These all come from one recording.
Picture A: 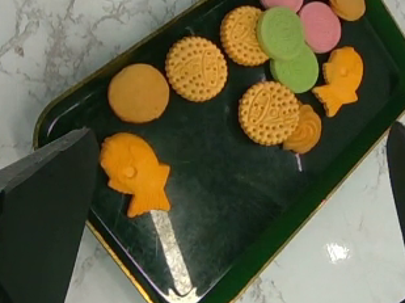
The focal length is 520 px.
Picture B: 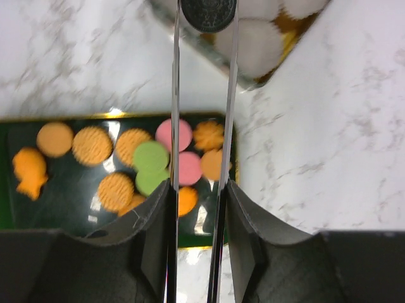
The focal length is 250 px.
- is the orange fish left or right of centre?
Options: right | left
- left
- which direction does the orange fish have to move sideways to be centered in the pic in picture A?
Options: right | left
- right
